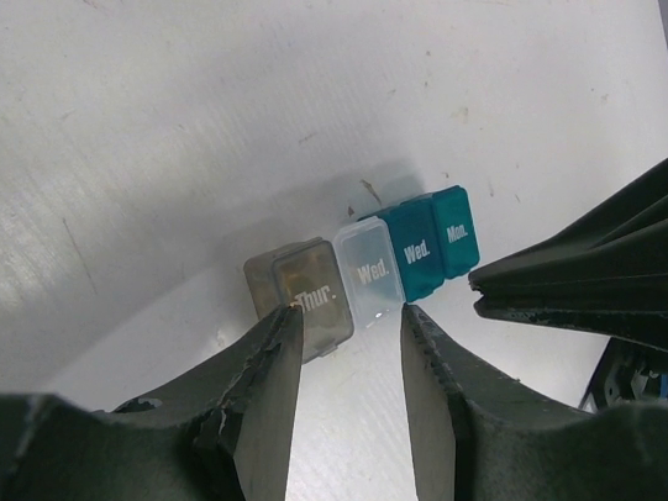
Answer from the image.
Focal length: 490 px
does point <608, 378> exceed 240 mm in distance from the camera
Yes.
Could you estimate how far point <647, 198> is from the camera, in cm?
14.0
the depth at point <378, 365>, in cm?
21.8
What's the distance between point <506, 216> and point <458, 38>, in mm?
107
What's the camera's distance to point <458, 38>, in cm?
26.5
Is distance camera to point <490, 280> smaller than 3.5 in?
No.
